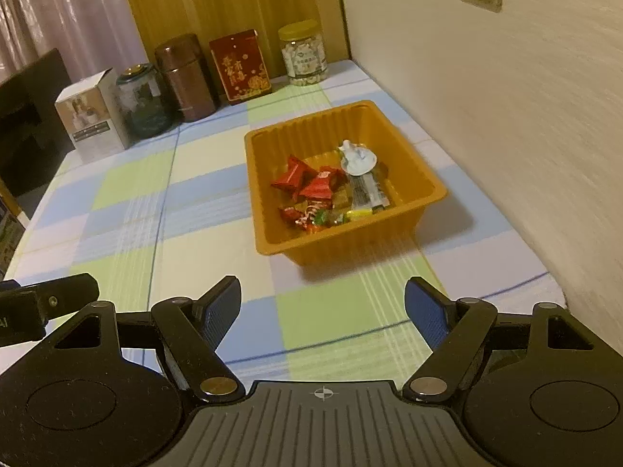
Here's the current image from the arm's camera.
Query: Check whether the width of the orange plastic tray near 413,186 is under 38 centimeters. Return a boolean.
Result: True
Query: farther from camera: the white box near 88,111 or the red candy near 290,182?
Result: white box
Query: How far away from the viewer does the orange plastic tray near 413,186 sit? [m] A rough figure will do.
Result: 0.43
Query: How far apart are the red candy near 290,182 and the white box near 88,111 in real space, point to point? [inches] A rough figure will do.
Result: 22
